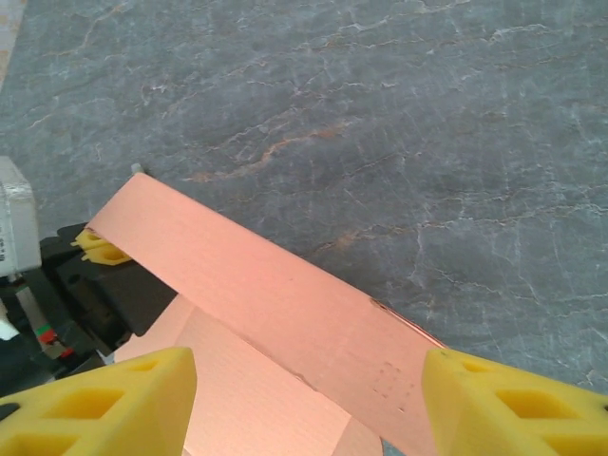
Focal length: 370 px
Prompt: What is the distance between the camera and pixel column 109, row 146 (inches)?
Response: 17.0 in.

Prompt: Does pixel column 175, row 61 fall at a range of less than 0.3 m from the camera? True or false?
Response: False.

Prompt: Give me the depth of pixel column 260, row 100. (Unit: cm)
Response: 36.9 cm.

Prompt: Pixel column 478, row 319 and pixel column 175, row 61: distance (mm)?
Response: 402 mm.

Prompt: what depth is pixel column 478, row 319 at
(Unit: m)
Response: 0.274 m.

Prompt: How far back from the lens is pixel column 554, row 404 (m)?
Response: 0.067 m.

